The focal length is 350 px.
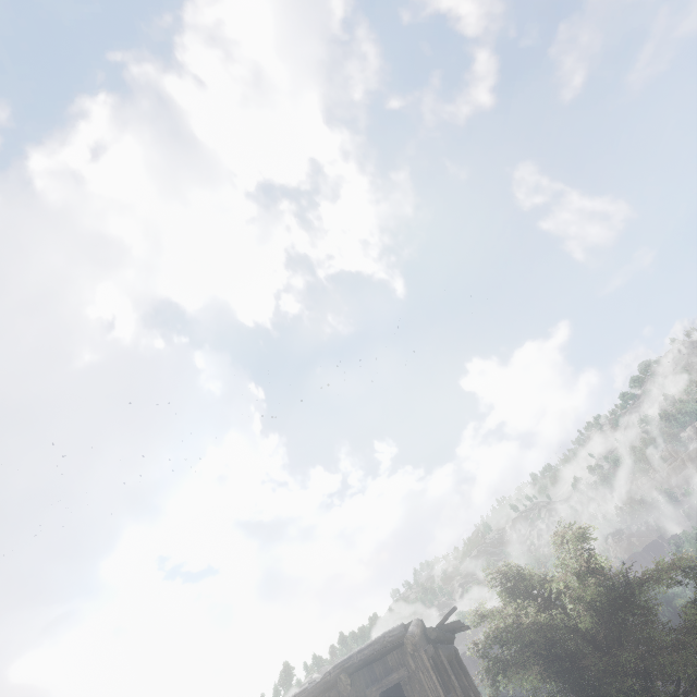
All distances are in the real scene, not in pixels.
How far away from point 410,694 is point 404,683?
251mm

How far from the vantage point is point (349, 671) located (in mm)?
10367

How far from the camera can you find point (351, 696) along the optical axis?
32.9ft

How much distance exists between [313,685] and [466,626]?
7.40m

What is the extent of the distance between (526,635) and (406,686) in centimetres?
1174

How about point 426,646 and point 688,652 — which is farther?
point 688,652

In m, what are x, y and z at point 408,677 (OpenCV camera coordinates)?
(1.71, 9.31, 9.85)

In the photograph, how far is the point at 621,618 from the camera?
1708 centimetres

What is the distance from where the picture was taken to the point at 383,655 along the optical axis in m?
10.4

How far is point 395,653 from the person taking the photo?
10.3 m

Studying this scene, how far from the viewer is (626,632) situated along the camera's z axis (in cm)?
1855

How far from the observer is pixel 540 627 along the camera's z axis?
1809 centimetres

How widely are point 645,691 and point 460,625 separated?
1295 cm

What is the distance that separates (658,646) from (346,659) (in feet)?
63.6

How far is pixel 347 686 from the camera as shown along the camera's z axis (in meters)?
10.2

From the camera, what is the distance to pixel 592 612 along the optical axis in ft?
54.5

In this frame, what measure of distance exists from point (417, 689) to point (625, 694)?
14021 mm

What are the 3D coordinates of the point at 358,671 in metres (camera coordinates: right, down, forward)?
(0.31, 9.58, 10.34)

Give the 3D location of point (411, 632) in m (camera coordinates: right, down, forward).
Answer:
(1.90, 8.61, 10.58)
